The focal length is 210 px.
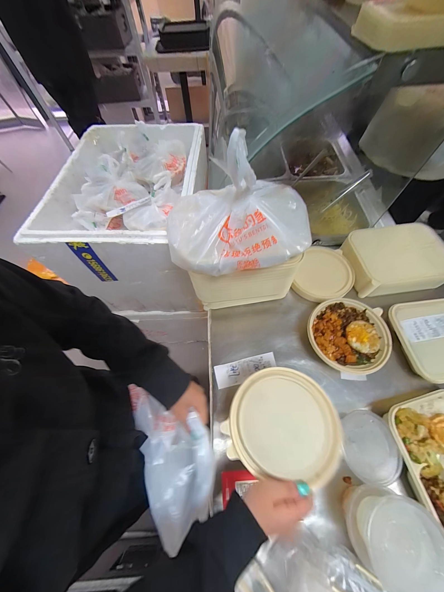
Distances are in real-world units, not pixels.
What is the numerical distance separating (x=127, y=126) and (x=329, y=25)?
76.3 cm

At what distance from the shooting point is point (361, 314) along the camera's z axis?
1.643 feet

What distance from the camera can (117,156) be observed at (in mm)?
691

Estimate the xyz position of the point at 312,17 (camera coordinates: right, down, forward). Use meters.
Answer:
(0.278, -0.857, 0.633)

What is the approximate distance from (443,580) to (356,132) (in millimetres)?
1371

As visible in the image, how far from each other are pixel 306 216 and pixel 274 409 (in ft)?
1.192

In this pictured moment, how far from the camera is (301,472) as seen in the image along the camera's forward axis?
0.313 meters

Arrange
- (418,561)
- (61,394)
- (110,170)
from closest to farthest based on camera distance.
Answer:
(61,394) < (418,561) < (110,170)

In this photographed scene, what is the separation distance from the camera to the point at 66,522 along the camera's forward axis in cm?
18.0

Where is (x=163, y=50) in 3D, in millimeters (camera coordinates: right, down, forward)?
(-499, -2105, 1764)

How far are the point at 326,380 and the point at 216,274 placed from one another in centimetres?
37.4

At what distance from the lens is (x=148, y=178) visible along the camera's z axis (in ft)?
2.306

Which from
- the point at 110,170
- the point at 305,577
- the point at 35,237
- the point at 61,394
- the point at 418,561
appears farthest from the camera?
the point at 110,170

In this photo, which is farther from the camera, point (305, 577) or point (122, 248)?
point (122, 248)

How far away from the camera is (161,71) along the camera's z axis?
188.3cm

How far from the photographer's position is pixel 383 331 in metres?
0.487

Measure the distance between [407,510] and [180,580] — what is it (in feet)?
1.093

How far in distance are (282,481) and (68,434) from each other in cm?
29.6

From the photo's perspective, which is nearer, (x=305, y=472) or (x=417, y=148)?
(x=305, y=472)

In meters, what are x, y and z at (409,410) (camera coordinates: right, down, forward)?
(0.377, 0.231, 0.414)

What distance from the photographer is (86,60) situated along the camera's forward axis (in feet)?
4.973

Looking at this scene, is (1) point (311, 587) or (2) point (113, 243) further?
(2) point (113, 243)

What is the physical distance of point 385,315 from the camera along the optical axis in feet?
1.767
